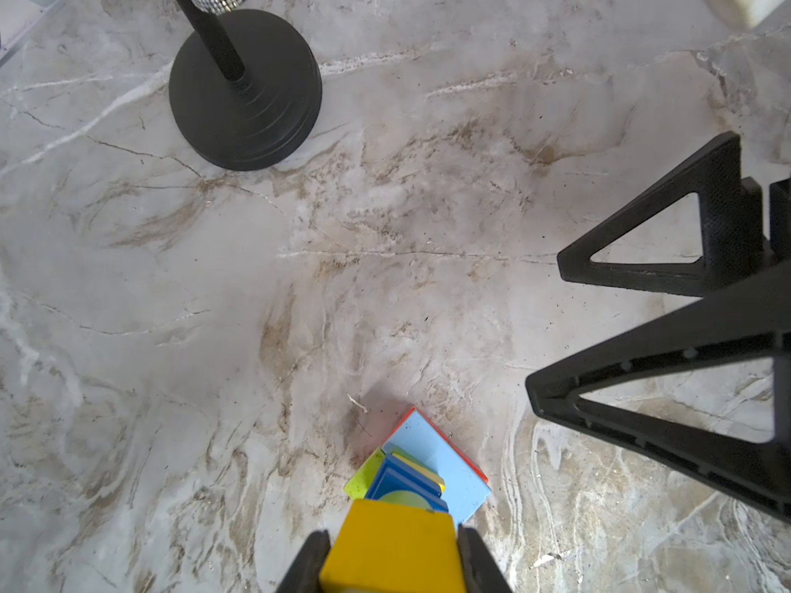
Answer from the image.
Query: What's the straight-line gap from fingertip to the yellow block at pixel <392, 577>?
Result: Roughly 1.7cm.
